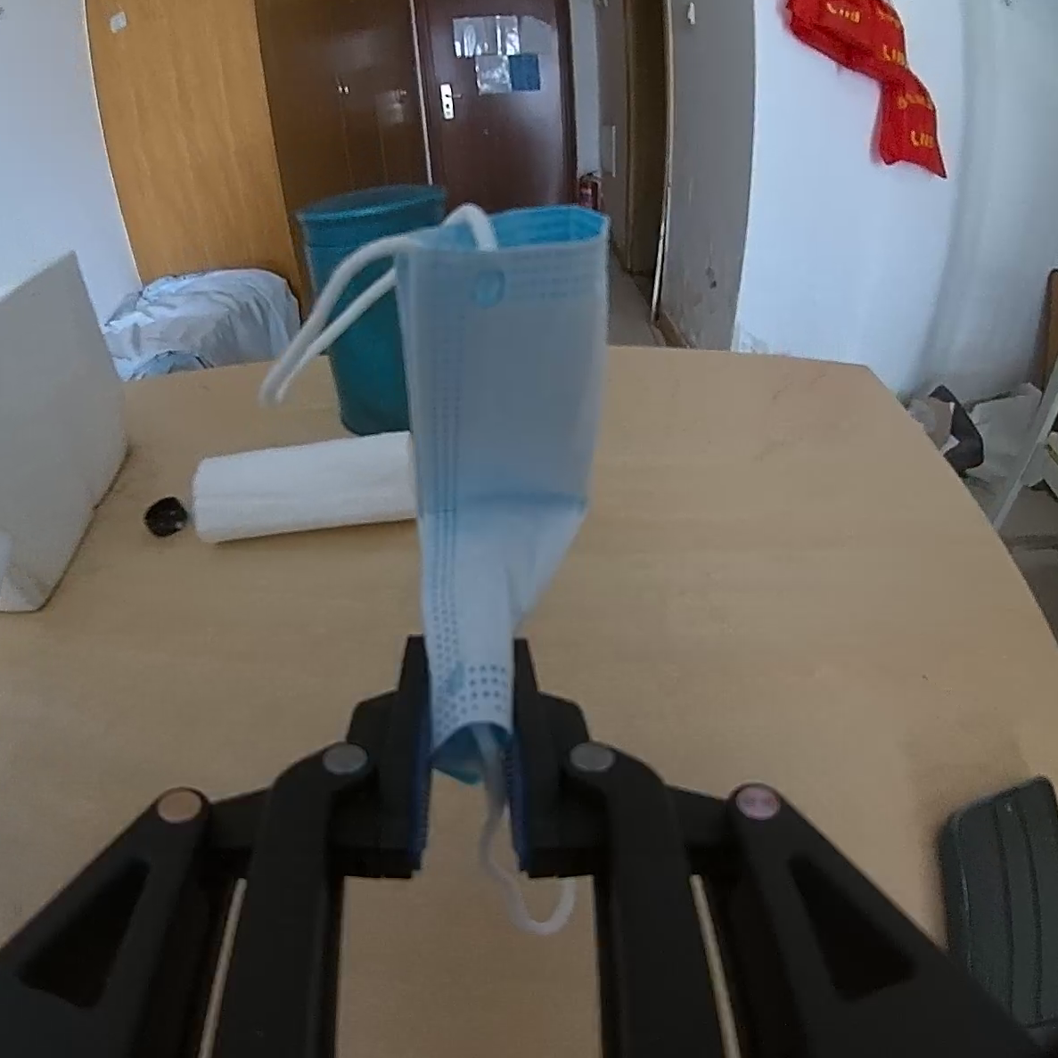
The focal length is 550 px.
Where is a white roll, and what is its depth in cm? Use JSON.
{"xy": [348, 479], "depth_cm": 25.8}
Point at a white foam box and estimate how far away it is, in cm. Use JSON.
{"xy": [36, 435], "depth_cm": 24.5}
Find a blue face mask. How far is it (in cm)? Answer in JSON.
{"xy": [501, 299], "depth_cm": 8.6}
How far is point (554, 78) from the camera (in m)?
2.74
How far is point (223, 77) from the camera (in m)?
1.03
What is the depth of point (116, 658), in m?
0.22
